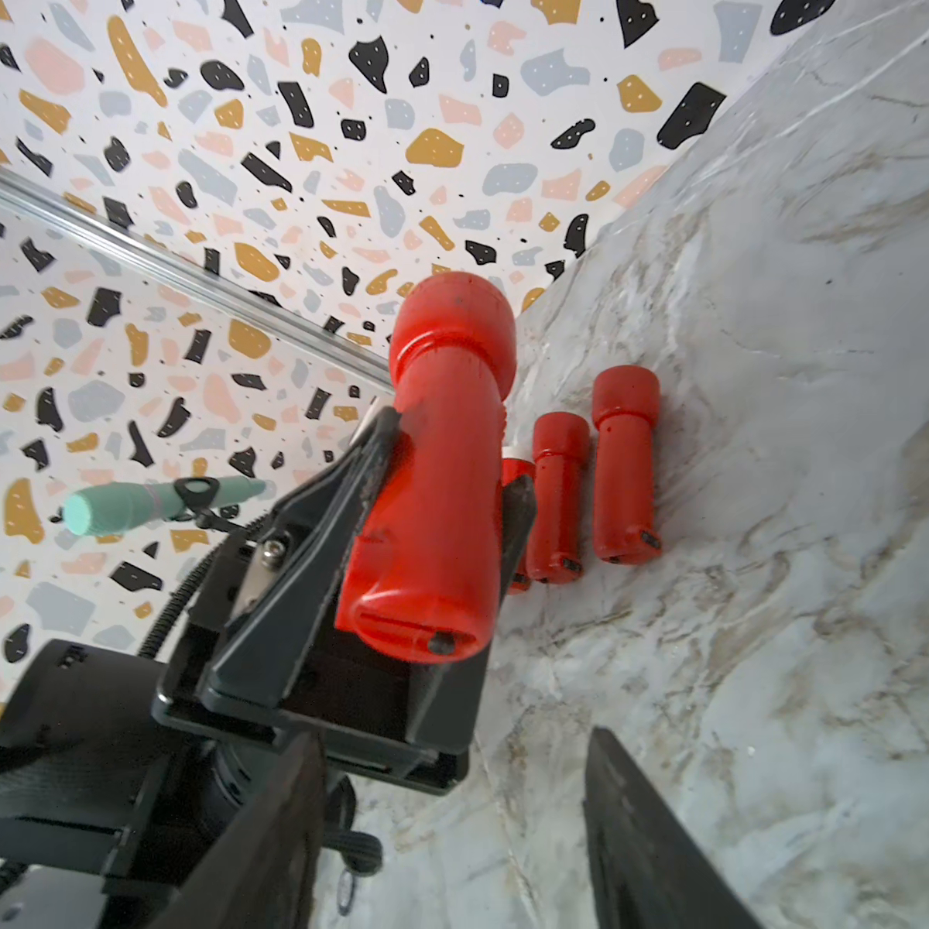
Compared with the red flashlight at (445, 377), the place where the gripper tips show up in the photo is lower.
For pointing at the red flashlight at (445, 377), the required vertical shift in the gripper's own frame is up.
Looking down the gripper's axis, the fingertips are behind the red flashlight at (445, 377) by 8.6 centimetres.
